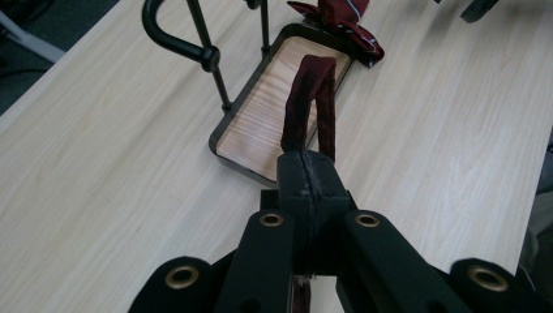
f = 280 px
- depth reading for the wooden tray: 322 mm.
